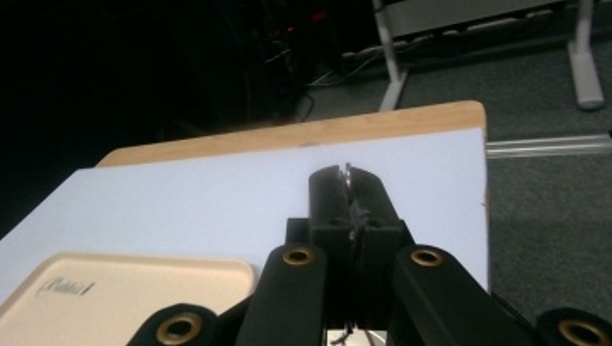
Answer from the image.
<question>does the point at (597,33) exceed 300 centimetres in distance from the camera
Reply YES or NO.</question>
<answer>NO</answer>
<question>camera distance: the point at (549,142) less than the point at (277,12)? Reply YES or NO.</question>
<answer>YES</answer>
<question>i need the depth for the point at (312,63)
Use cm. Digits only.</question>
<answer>230</answer>
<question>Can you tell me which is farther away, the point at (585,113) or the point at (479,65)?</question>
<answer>point at (479,65)</answer>
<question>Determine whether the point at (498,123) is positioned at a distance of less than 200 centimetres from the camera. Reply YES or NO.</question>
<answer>YES</answer>
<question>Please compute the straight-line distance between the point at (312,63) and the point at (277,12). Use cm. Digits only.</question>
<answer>36</answer>
